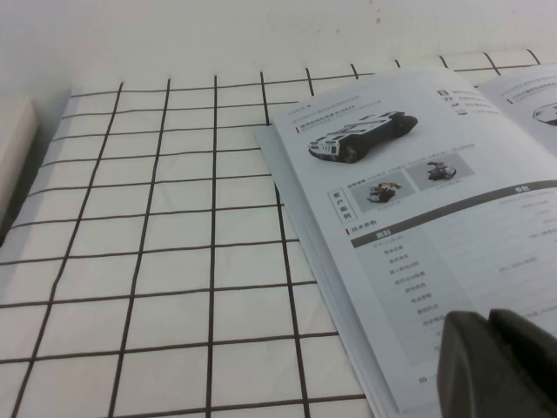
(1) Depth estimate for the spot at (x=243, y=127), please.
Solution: 19 in
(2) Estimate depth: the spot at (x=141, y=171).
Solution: 18 in
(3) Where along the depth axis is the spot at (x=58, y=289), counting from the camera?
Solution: 14 in
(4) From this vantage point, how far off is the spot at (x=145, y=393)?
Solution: 11 in
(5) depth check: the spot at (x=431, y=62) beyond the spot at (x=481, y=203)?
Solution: yep
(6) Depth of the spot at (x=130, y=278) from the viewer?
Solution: 14 in
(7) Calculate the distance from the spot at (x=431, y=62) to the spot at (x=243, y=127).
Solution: 9 in
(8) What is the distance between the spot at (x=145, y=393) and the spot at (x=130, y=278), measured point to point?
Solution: 3 in
